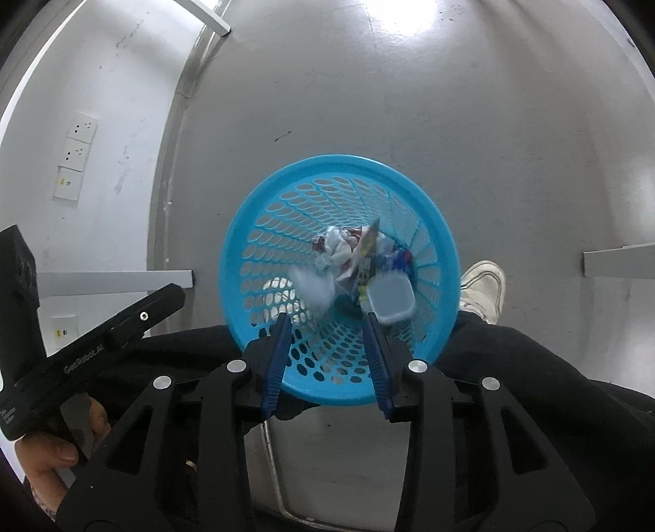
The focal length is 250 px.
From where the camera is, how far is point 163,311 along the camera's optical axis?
0.133 m

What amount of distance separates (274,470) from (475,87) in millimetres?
1108

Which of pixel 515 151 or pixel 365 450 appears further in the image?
pixel 365 450

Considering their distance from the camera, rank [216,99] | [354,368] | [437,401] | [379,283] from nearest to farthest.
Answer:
[437,401], [354,368], [379,283], [216,99]

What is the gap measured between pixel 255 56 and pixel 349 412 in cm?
107.3

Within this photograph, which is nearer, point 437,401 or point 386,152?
point 437,401

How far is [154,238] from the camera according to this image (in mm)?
668

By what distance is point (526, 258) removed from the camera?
0.360m

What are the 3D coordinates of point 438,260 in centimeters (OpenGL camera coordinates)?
(10.5, 0.0, -21.9)

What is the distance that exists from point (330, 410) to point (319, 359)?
265 millimetres

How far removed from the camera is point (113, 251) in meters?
0.528

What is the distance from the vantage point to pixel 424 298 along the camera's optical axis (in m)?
0.305

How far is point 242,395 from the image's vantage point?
0.229 ft

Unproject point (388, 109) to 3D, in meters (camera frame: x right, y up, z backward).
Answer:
(0.136, 0.329, -0.465)

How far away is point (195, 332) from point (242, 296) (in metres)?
0.084

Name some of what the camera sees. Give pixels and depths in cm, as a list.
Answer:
- white sneaker (483, 287): 35.4 cm
- basket among colourful wrappers (362, 250): 39.3 cm
- white plastic container (389, 301): 33.6 cm

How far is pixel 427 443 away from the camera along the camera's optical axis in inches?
1.84

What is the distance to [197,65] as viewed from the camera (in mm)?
719
